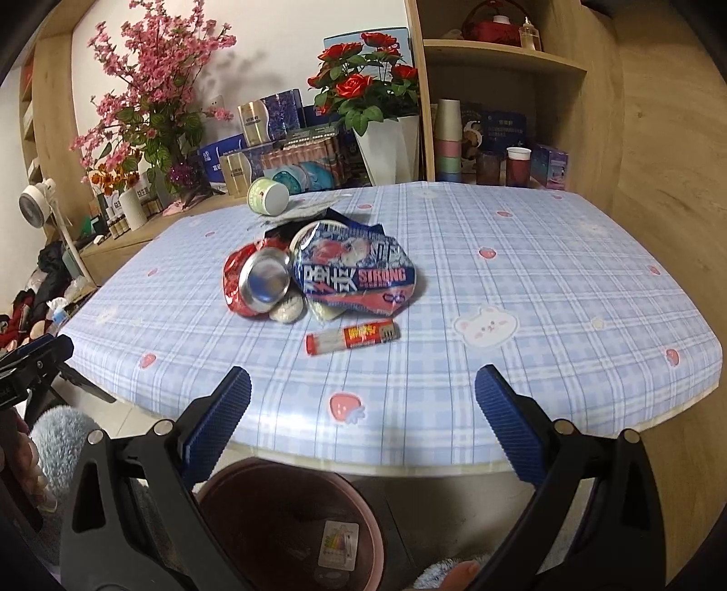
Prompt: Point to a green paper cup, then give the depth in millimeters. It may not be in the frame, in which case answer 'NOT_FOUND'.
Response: x=268, y=197, 531 mm

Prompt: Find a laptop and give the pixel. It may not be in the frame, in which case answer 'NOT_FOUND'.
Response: NOT_FOUND

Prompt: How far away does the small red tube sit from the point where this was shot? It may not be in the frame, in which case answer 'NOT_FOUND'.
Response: Approx. 253 mm.

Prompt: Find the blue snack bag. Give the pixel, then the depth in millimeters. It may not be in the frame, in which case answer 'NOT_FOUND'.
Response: x=359, y=273, 286 mm

